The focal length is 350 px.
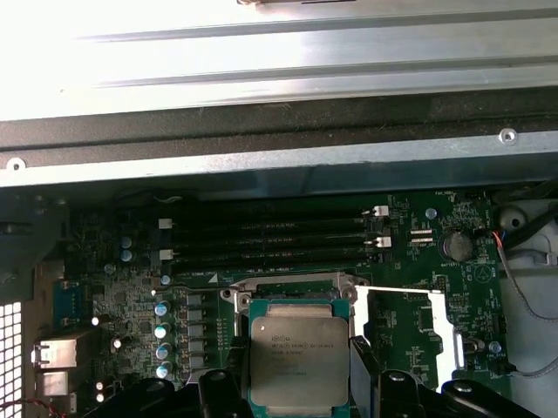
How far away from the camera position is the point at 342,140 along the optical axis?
9.6cm

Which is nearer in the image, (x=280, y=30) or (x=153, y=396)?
(x=153, y=396)

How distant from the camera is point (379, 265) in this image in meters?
0.242

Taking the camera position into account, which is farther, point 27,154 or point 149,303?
point 149,303

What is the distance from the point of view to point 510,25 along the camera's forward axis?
276 mm

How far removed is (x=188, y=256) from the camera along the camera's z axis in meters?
0.240

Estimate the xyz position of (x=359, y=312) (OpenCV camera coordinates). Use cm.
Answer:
(5.3, 6.6, 22.9)

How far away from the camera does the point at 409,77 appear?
0.273m

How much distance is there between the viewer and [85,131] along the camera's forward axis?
0.313 feet

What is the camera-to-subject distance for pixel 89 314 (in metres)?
0.240

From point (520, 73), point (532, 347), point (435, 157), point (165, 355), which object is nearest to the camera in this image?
point (435, 157)

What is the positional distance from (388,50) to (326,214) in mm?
147

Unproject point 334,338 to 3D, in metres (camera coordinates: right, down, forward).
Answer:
(0.024, 0.054, 0.147)

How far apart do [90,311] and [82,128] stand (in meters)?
0.189

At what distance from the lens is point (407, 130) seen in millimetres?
96

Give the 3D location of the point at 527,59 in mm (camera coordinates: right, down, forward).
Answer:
(199, -124, 274)

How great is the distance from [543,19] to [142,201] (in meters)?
0.343

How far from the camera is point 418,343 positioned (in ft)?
0.780

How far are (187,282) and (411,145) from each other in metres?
0.190

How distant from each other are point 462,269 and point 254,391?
0.174 metres

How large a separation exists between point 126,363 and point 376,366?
0.190 metres

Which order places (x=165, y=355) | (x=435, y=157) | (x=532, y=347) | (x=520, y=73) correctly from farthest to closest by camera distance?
(x=520, y=73) → (x=532, y=347) → (x=165, y=355) → (x=435, y=157)

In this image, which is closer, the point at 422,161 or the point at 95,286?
the point at 422,161
